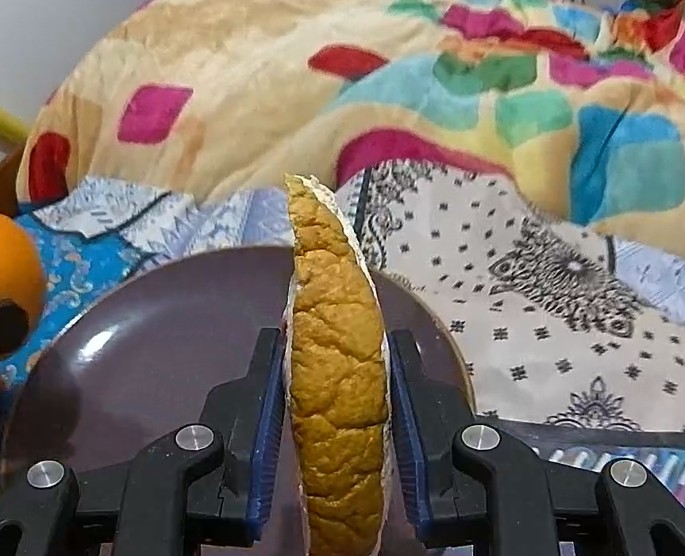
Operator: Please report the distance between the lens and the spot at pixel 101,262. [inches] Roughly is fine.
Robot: approximately 11 in
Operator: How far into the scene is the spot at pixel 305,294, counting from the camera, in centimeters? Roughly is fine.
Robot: approximately 11 cm
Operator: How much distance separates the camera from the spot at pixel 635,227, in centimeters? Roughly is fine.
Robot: approximately 35 cm
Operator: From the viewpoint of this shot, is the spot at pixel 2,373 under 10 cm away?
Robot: no
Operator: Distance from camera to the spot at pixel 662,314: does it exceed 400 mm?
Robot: no
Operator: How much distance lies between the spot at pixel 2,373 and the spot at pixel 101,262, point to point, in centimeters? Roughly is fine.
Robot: approximately 10 cm
